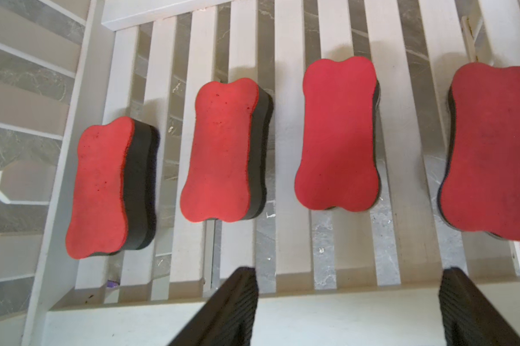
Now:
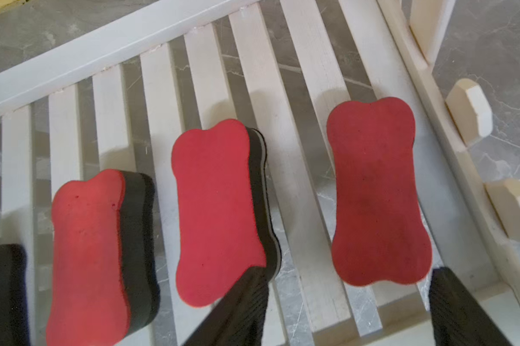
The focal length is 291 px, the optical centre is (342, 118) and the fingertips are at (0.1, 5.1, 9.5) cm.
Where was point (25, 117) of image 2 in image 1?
[172, 26]
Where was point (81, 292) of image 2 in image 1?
[212, 172]
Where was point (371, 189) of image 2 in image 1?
[490, 147]
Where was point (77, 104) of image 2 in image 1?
[215, 23]
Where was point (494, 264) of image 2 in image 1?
out of view
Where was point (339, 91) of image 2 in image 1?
[460, 56]
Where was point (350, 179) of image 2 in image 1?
[469, 133]
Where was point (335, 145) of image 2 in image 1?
[459, 100]
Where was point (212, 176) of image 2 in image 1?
[338, 102]
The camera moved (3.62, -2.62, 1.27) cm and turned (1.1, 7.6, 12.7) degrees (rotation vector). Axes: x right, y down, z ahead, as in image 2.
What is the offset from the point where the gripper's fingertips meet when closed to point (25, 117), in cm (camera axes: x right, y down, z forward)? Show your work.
Match in image 1: (172, 26)
Lens distortion: small
Without the rotation = (172, 26) rotated by (-1.1, -7.6, -12.7) degrees = (99, 71)
Disparity in x = 99 - 25 = 74 px
Pixels from centre = 99 - 342 = -243 px
Depth = (focal length · move right - pixels from centre · move ahead) / disparity = (291 · 3.62 - (-243) · 1.27) / 74 = (1053.42 - (-308.61)) / 74 = 1362.03 / 74 = 18.4 cm
Right of the camera ≈ -20.2 cm
Down from the camera ≈ 0.0 cm
From the fingertips = (right, down, depth) - fingertips = (-20.2, 0.0, 18.4) - (0.1, 5.1, 9.5) = (-20.3, -5.1, 8.9) cm
Between the fingers? no
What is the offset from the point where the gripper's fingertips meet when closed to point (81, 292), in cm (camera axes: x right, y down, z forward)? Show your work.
Match in image 1: (212, 172)
Lens distortion: small
Without the rotation = (212, 172) rotated by (-1.1, -7.6, -12.7) degrees = (179, 216)
Disparity in x = 179 - 81 = 98 px
Pixels from centre = 179 - 342 = -163 px
Depth = (focal length · move right - pixels from centre · move ahead) / disparity = (291 · 3.62 - (-163) · 1.27) / 98 = (1053.42 - (-207.01)) / 98 = 1260.43 / 98 = 12.9 cm
Right of the camera ≈ -11.7 cm
Down from the camera ≈ 7.2 cm
From the fingertips = (right, down, depth) - fingertips = (-11.7, 7.2, 12.9) - (0.1, 5.1, 9.5) = (-11.8, 2.1, 3.4) cm
Between the fingers? no
